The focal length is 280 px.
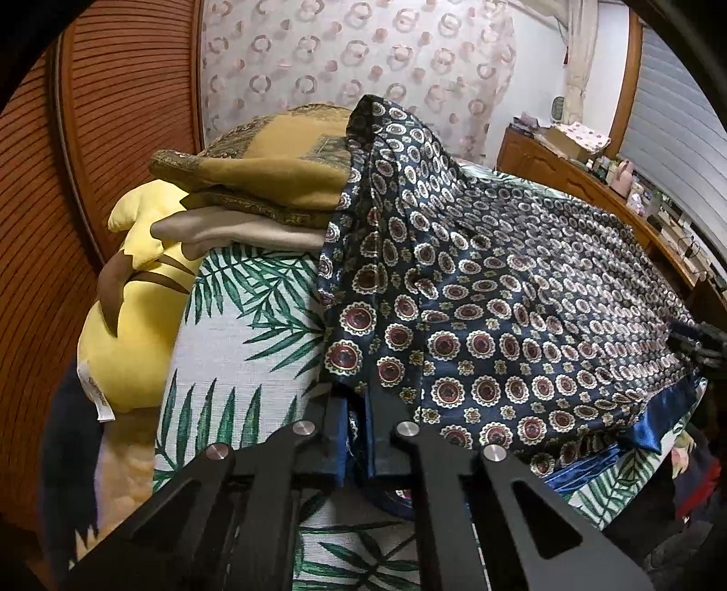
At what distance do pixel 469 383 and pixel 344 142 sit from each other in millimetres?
206

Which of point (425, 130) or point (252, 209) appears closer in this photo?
point (252, 209)

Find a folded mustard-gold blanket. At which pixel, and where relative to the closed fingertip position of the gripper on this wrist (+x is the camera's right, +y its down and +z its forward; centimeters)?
[272, 167], offset (-5.4, -12.2, 3.0)

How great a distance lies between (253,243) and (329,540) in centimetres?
17.2

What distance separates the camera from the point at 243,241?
172 millimetres

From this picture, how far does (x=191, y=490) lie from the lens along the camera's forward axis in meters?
0.047

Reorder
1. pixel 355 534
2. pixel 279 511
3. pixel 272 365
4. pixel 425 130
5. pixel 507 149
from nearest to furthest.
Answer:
pixel 279 511, pixel 355 534, pixel 272 365, pixel 425 130, pixel 507 149

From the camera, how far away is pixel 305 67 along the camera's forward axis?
4.479 feet

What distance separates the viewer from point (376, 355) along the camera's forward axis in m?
0.112

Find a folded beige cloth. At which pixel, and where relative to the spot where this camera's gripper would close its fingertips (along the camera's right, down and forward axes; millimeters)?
(240,229), offset (-76, -83, 38)

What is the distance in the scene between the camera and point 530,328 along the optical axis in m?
0.134

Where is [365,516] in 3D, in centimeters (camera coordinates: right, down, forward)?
(0.3, 8.6, 8.9)

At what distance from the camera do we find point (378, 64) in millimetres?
1392

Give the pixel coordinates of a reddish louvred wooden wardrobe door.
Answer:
(127, 100)

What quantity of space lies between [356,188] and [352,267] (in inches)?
2.28

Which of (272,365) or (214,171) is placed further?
(214,171)

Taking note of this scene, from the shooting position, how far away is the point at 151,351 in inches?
8.12

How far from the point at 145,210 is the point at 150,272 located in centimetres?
11.2

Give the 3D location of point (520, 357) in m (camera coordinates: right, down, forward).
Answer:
(0.082, 0.027, 0.120)

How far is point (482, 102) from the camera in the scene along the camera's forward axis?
1540 millimetres
